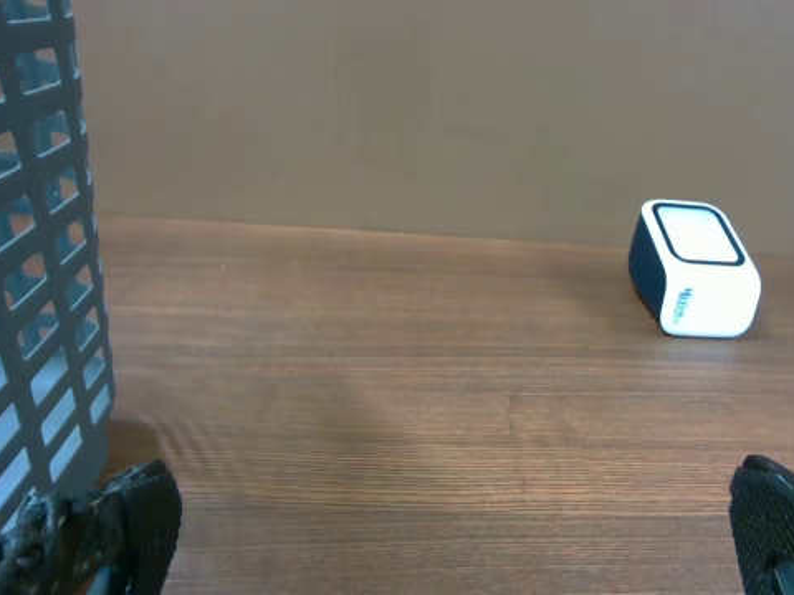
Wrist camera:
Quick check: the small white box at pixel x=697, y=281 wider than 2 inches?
Yes.
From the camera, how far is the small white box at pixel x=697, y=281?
I'd say 46.0 centimetres.
